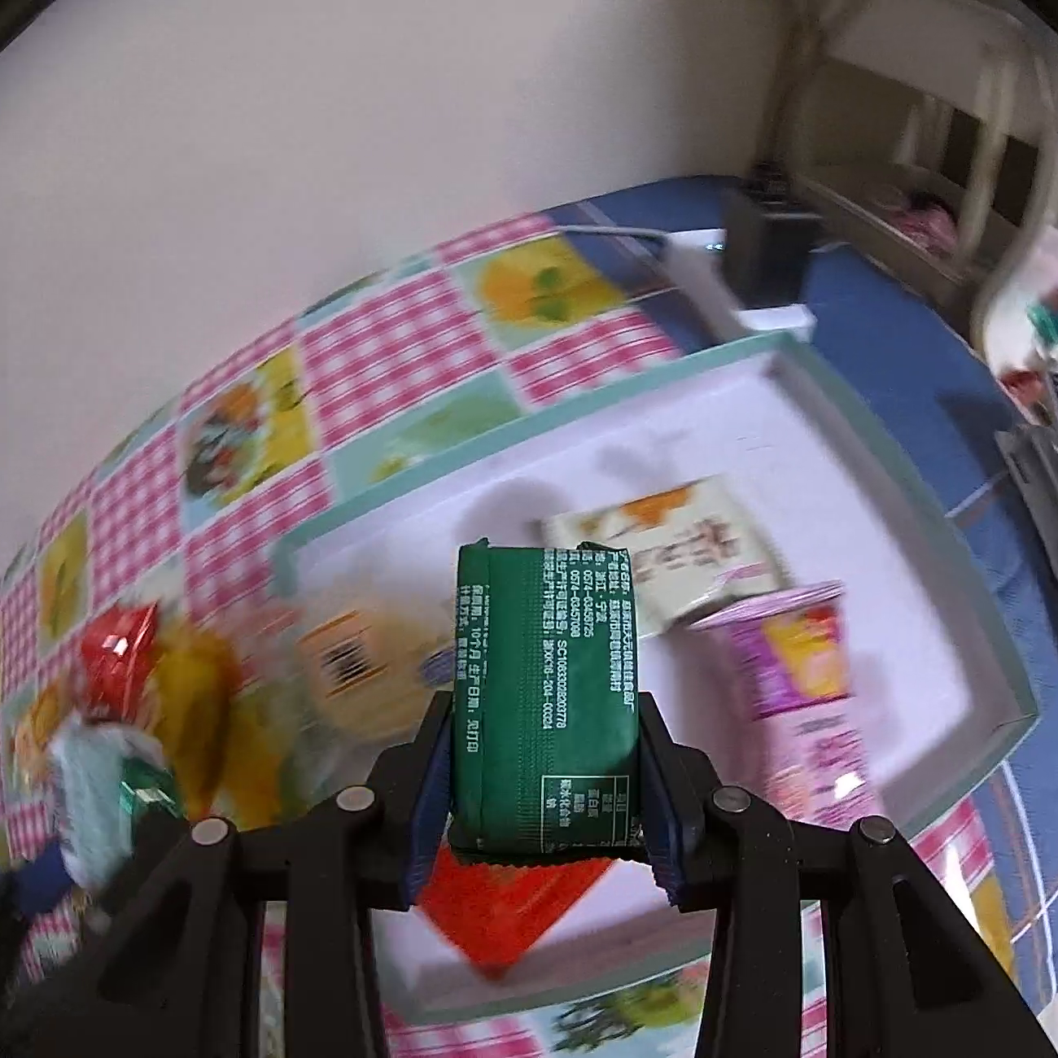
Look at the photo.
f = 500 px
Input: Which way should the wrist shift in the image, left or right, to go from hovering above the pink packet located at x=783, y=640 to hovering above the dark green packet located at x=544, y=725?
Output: Left.
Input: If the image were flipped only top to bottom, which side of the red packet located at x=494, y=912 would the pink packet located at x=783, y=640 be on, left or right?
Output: Right.
